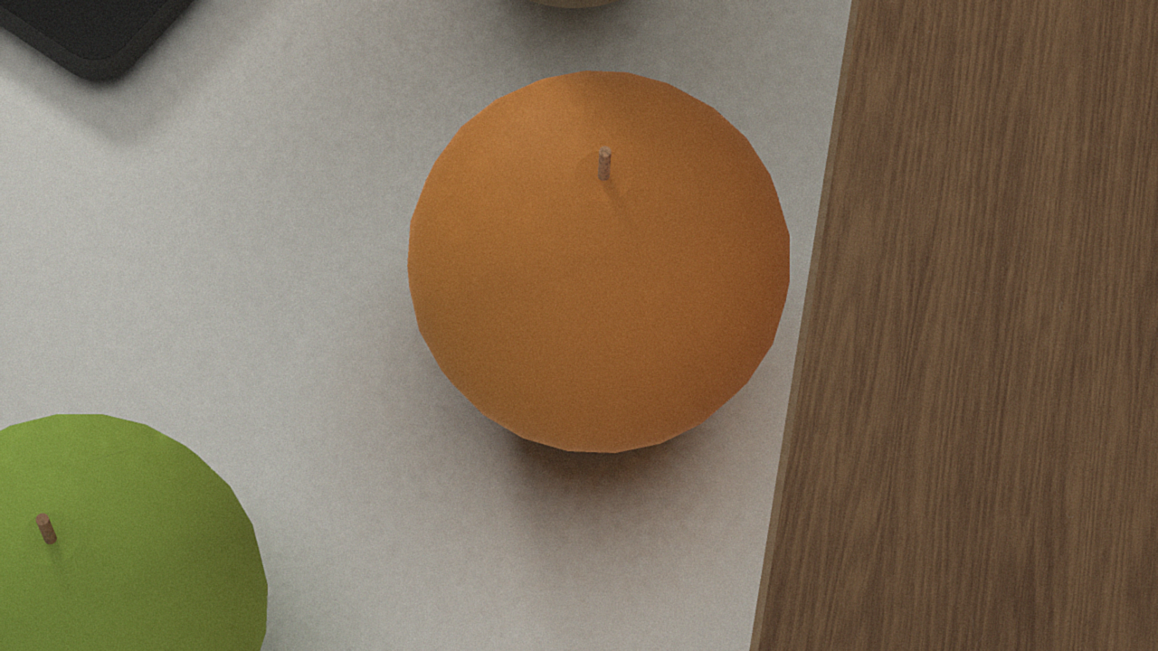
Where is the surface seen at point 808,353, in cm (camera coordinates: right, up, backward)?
(12.7, -1.6, -149.3)

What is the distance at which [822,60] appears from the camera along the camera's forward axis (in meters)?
0.663

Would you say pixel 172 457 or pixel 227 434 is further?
pixel 227 434

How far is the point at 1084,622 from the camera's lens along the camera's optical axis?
1.427 meters

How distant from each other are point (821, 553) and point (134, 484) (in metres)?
0.935

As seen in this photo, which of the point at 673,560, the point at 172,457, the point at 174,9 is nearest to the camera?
the point at 172,457

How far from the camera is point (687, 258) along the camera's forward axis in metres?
0.557

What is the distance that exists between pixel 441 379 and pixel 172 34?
115 millimetres

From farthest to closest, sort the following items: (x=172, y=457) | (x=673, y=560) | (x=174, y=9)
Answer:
(x=174, y=9) → (x=673, y=560) → (x=172, y=457)

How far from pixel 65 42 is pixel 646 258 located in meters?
0.177

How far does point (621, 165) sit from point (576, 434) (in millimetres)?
60

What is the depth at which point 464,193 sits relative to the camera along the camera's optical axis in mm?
567

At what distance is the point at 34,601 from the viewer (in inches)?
20.57

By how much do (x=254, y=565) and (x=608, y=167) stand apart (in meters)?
0.109

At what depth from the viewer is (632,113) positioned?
0.568 m

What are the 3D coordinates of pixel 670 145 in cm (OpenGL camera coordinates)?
(1.9, 3.8, -56.5)

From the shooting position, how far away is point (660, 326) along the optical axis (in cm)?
55.7

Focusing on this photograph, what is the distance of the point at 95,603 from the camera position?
1.716ft

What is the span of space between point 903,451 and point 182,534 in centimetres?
96.8

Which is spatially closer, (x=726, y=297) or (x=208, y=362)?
(x=726, y=297)

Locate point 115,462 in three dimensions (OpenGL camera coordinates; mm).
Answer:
(-93, -27, -539)

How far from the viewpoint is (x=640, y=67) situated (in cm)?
66.1
